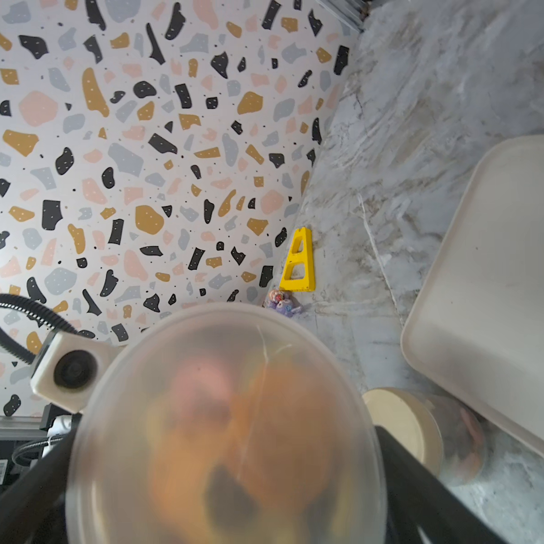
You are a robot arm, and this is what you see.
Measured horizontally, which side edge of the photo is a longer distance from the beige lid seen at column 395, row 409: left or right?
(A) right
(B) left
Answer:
B
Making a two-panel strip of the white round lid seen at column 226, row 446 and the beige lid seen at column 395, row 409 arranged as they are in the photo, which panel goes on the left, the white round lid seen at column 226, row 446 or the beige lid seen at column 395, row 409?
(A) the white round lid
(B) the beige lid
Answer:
A
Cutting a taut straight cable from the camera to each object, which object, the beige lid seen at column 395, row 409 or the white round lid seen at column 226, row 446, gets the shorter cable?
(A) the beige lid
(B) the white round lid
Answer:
B
